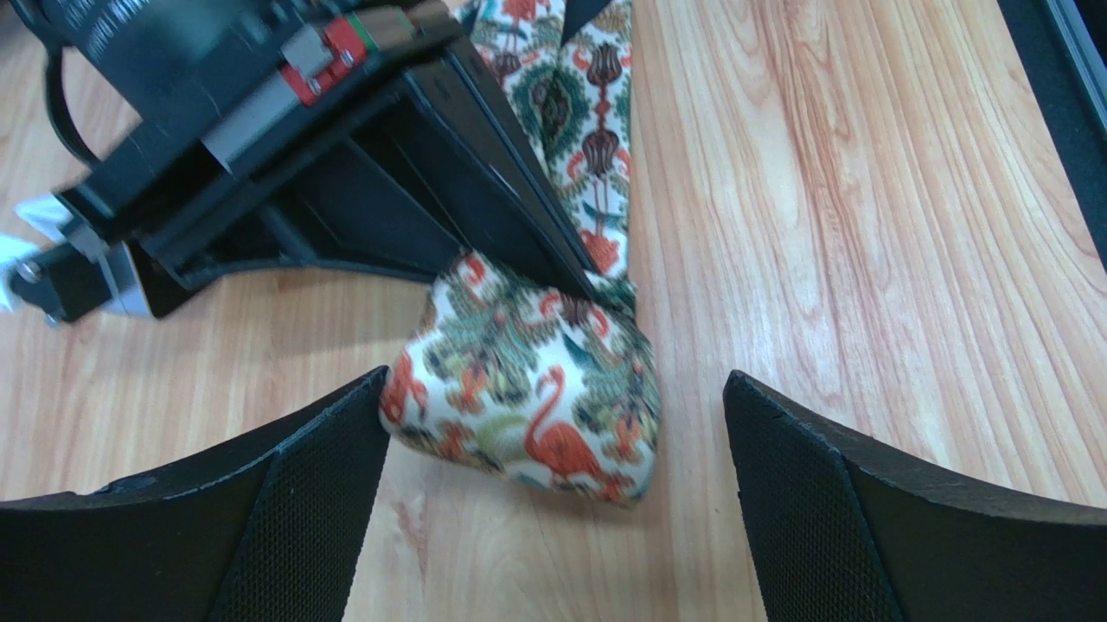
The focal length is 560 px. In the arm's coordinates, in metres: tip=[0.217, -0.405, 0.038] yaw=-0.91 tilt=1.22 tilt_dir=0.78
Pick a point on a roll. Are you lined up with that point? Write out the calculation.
Roll: at (527, 389)
Where the gripper would land if it went straight down: (558, 388)
Offset right in the image ≈ -0.001 m
Offset up in the image ≈ -0.004 m
Image right, in the arm's axes = (cos(yaw), sin(yaw)) = (cos(-0.91), sin(-0.91)) = (0.614, -0.790)
Image up, in the arm's axes = (-sin(yaw), cos(yaw)) = (0.790, 0.614)
Move = offset right * image right + offset up * image up = -0.001 * (0.614, -0.790) + (-0.004) * (0.790, 0.614) = (-0.004, -0.002) m
New position = tip + move = (0.217, -0.405) + (-0.004, -0.002) = (0.213, -0.407) m
Length of the move = sqrt((-0.004)^2 + (-0.002)^2) = 0.004 m
Lined up (within 0.02 m)? 0.004 < 0.02, so yes
